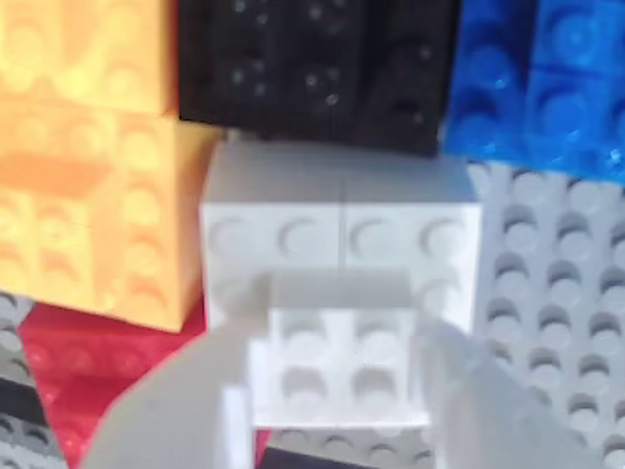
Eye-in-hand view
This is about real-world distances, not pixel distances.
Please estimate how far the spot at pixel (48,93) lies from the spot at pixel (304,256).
Roughly 41 millimeters.
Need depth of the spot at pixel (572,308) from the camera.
Somewhere near 141 millimeters.
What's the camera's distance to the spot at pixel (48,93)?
Somewhere near 122 millimeters.
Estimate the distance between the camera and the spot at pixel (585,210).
131 millimeters from the camera.
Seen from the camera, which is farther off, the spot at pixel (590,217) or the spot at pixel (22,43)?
The spot at pixel (590,217) is farther.
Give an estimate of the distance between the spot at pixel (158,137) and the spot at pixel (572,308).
About 66 millimeters apart.
